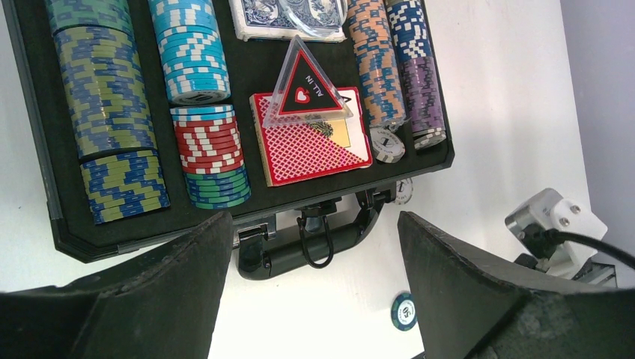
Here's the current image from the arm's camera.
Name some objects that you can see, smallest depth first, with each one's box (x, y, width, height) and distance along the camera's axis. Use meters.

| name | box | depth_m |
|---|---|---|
| light blue poker chip | [158, 33, 61, 18] | 0.192 |
| light blue poker chip | [163, 58, 64, 17] | 0.192 |
| light blue poker chip | [166, 73, 63, 13] | 0.193 |
| light blue poker chip | [161, 49, 64, 15] | 0.194 |
| red poker chip | [179, 144, 62, 15] | 0.196 |
| light blue poker chip | [170, 105, 64, 16] | 0.199 |
| red poker chip | [176, 133, 64, 12] | 0.208 |
| clear triangular all-in button | [264, 36, 88, 91] | 0.228 |
| white poker chip | [370, 128, 36, 35] | 0.291 |
| white poker chip | [395, 178, 18, 27] | 0.363 |

